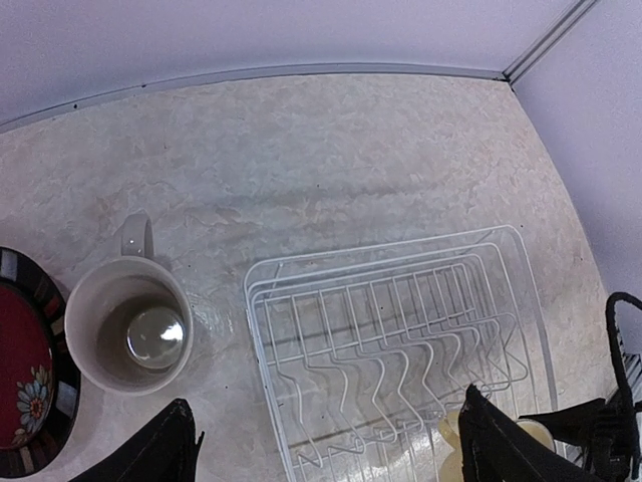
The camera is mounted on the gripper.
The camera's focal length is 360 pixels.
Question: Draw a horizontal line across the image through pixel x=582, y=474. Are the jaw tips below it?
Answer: No.

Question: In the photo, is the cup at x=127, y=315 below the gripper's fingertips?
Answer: No.

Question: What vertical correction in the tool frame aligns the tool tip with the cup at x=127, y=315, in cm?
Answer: down by 10.9

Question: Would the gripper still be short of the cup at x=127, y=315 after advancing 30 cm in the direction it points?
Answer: No.

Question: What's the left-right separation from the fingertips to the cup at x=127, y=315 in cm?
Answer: left by 18.7

